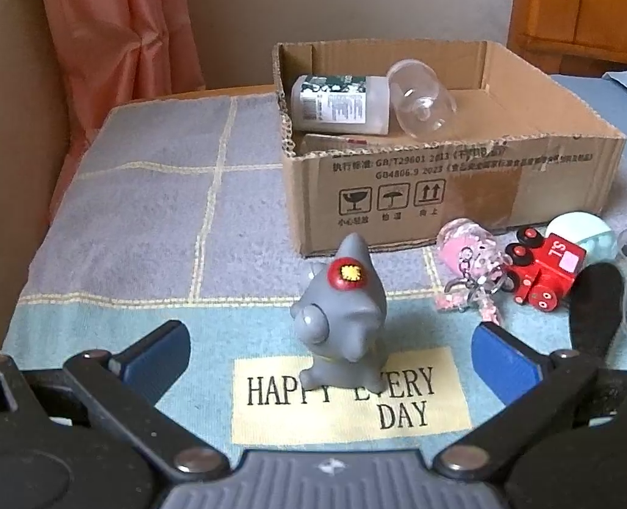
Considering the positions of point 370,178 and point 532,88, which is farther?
point 532,88

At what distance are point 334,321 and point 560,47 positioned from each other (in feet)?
2.88

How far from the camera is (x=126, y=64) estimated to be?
623 millimetres

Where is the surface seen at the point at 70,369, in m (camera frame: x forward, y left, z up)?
(0.087, 0.053, -0.026)

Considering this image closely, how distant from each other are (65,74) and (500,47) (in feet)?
2.18

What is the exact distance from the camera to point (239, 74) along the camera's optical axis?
978 mm

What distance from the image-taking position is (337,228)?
286mm

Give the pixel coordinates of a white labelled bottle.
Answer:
(340, 104)

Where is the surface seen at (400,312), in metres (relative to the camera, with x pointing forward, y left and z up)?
(0.269, -0.052, -0.035)

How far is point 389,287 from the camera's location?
28.3cm

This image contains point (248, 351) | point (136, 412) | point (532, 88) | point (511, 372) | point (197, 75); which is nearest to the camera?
point (136, 412)

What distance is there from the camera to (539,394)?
0.256 ft

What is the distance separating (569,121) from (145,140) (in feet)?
1.30

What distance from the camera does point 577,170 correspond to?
11.09 inches

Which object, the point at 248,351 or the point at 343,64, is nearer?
the point at 248,351

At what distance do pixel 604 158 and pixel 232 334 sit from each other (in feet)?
0.93

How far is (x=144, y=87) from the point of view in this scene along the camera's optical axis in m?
0.65

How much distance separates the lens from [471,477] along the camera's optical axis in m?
0.06

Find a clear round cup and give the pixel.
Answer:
[422, 99]

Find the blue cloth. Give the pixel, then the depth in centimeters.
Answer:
(111, 199), 34.6 centimeters
